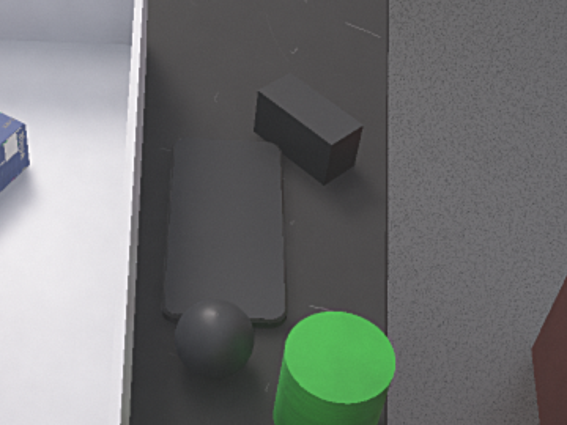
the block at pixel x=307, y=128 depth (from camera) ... 664 mm.
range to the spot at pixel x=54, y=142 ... 679 mm.
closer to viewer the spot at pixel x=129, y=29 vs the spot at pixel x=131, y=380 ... The spot at pixel x=131, y=380.
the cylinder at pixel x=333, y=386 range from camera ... 503 mm.
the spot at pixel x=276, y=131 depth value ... 691 mm.
